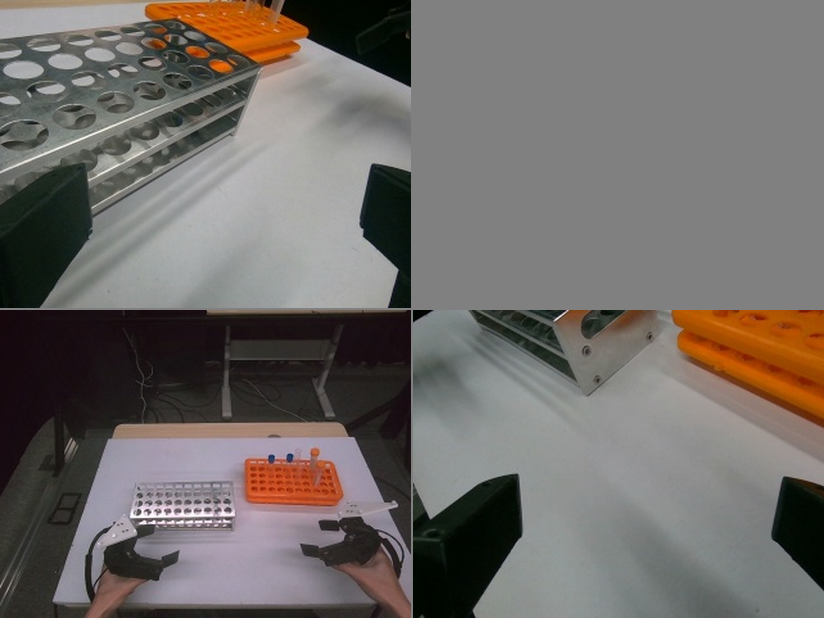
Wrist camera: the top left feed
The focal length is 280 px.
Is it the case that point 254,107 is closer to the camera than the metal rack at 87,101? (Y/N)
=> N
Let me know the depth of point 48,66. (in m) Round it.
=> About 0.15 metres
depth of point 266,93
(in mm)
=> About 357 millimetres
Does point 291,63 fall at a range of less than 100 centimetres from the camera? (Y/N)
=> Y
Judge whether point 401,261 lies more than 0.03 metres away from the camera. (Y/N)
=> Y
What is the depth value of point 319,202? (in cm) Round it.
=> About 24 centimetres
